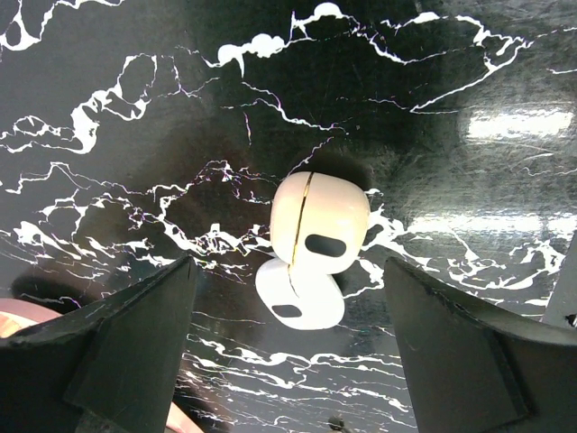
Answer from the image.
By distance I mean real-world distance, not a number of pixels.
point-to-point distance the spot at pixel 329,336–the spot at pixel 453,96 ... 18 cm
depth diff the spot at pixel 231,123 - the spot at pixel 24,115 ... -3 cm
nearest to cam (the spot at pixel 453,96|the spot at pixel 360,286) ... the spot at pixel 453,96
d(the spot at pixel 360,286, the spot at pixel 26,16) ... 21 cm
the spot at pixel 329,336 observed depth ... 25 cm
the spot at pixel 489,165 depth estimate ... 14 cm
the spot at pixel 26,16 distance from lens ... 15 cm
